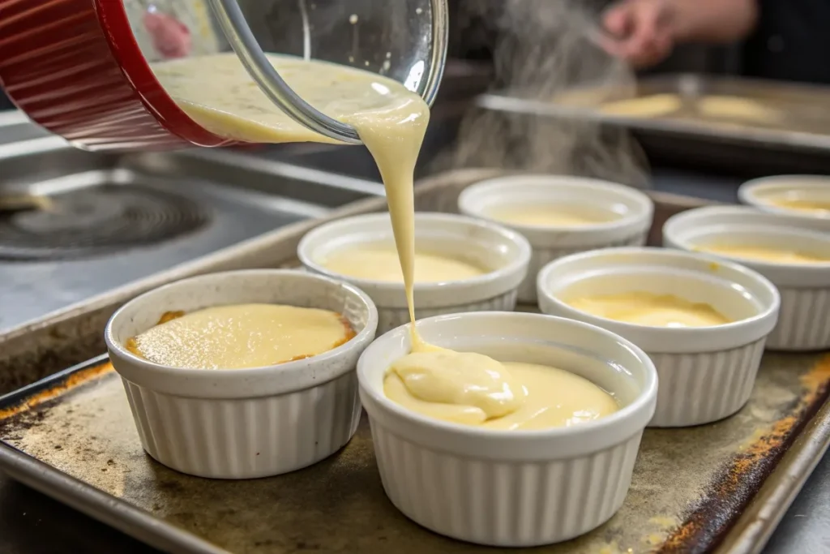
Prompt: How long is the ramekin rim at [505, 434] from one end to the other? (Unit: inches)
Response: Approx. 3.5in.

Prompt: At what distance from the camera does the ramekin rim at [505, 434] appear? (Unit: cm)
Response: Approx. 39.2cm.

